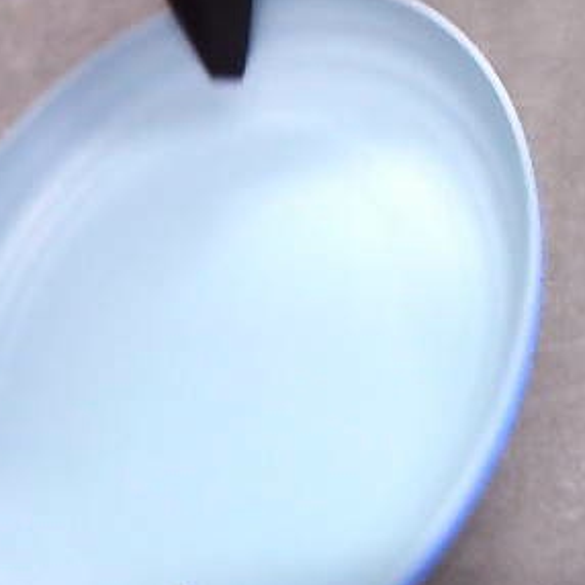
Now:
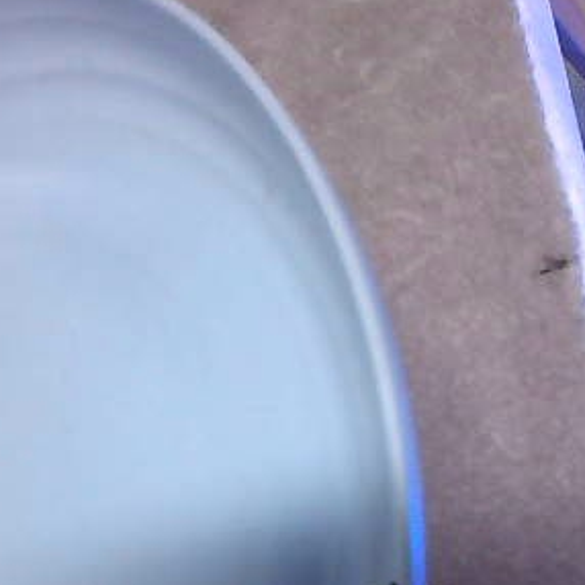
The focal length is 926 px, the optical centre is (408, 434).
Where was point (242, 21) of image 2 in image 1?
[514, 81]
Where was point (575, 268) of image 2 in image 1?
out of view
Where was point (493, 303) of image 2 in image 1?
out of view
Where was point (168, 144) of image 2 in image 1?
[504, 189]
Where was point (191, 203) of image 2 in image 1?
[514, 240]
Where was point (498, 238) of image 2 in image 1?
out of view
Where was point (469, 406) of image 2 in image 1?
out of view
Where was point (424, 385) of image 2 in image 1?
out of view
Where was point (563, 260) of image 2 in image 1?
out of view
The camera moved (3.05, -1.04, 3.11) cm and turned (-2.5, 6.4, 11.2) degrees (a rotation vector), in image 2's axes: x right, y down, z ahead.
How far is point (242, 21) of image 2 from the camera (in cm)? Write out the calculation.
Same point in image 1: (514, 81)
Lens distortion: small
Without the rotation = (514, 81) rotated by (2.5, -6.4, -11.2) degrees = (336, 31)
Parallax in x = 336 − 242 = 94 px
Pixels from centre = 336 − 408 = -72 px
Depth = (focal length × move right − pixels from centre × move ahead) ÷ parallax = (926 × 3.05 − (-72) × 3.11) ÷ 94 = (2824.3 − (-223.92)) ÷ 94 = 3048.22 ÷ 94 = 32.4 cm
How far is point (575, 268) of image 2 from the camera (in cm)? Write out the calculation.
Same point in image 1: out of view, so can't triangulate
Estimated depth ≈ 25.0 cm
